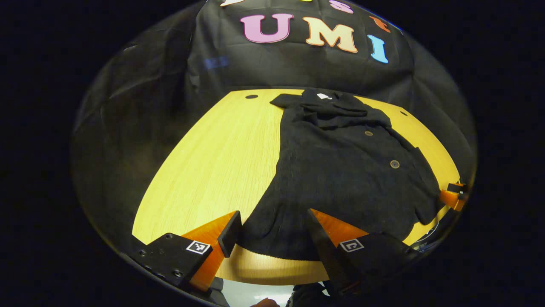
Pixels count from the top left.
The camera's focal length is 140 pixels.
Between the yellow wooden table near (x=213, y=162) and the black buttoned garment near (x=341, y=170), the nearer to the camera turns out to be the black buttoned garment.
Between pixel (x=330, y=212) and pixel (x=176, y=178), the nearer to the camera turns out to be pixel (x=330, y=212).
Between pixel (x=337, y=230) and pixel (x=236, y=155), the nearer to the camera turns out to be pixel (x=337, y=230).
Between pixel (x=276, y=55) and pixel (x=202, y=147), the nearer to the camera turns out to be pixel (x=202, y=147).
